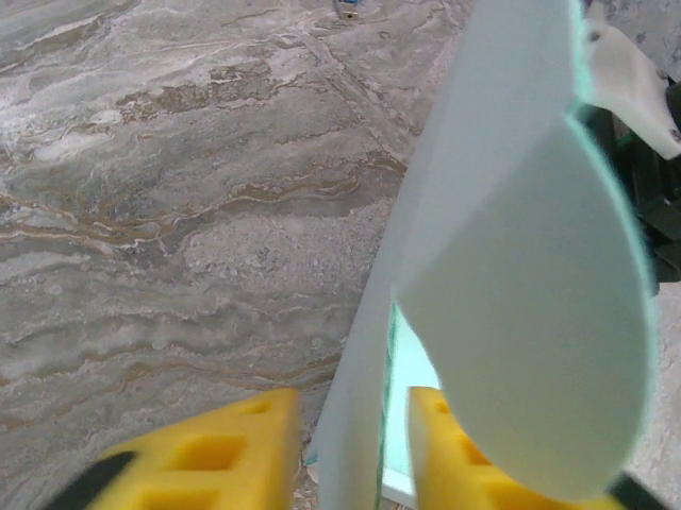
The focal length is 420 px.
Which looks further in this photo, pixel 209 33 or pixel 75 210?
pixel 209 33

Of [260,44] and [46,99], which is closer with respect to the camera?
[46,99]

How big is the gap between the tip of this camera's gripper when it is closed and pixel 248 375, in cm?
11.4

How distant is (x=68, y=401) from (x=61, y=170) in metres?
0.129

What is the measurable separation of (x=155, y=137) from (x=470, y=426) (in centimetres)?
25.9

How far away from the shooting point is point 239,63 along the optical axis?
31.9cm

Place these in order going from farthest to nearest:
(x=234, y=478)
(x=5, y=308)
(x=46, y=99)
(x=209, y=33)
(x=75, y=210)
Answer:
(x=209, y=33), (x=46, y=99), (x=75, y=210), (x=5, y=308), (x=234, y=478)

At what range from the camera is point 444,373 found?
2.50 inches

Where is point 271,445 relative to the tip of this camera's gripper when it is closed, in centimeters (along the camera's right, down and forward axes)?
(-1.3, -0.5, -2.7)

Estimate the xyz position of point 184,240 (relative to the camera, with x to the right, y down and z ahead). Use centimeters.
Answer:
(-8.7, -0.8, 22.4)

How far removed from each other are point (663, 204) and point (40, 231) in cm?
27.0

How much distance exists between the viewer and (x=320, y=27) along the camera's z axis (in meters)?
0.378

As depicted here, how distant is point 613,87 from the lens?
0.147 metres

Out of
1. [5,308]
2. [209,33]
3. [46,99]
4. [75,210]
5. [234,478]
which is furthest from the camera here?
[209,33]

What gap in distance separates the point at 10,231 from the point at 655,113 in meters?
0.285

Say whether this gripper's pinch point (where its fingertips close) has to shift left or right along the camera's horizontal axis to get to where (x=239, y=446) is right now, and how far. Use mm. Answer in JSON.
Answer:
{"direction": "left", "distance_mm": 19}

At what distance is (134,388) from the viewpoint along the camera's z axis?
7.04 inches

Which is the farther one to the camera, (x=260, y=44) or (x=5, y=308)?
(x=260, y=44)

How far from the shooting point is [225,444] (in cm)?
7.1

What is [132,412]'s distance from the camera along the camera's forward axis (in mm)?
174

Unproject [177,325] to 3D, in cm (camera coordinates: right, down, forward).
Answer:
(-8.0, 3.3, 19.8)

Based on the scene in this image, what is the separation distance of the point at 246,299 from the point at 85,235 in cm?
8.8

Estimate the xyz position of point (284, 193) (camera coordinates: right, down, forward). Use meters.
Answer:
(-0.038, -0.038, 0.260)

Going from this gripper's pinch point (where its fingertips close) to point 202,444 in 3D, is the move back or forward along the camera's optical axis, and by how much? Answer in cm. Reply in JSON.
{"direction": "back", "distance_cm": 2.2}

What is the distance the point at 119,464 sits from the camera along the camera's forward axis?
0.199 feet

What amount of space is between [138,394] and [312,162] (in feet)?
0.572

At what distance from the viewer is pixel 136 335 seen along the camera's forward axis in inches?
7.52
